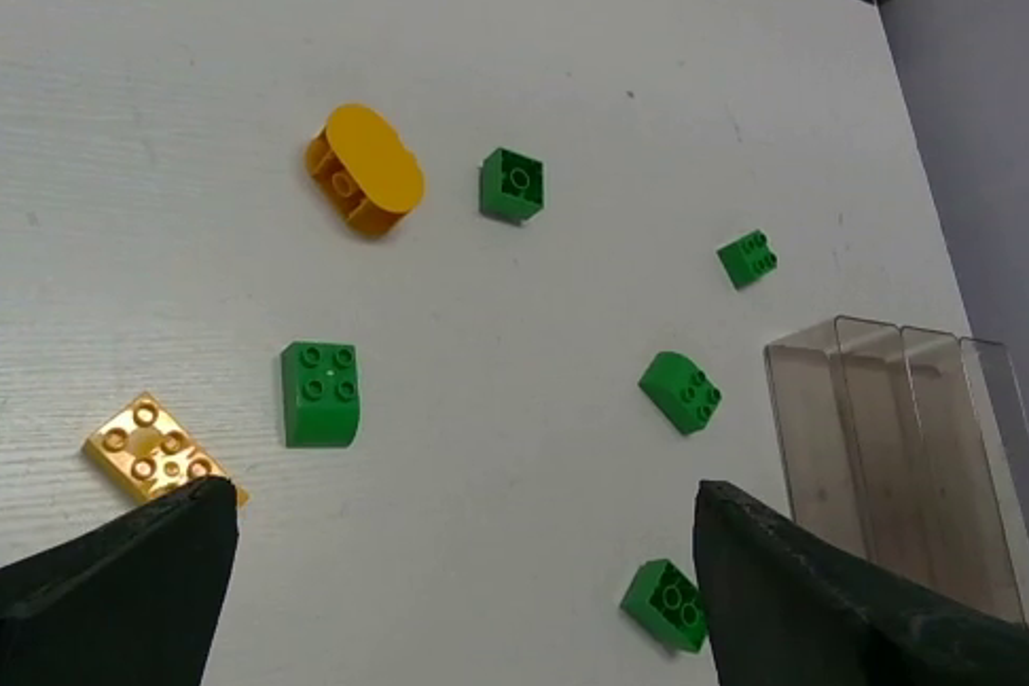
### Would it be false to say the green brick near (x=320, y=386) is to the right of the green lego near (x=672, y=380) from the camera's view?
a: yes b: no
a

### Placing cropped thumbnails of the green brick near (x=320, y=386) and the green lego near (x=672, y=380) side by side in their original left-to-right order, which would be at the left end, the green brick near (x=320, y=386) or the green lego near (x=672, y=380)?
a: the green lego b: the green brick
b

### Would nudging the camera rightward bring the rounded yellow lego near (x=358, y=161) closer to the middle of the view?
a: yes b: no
b

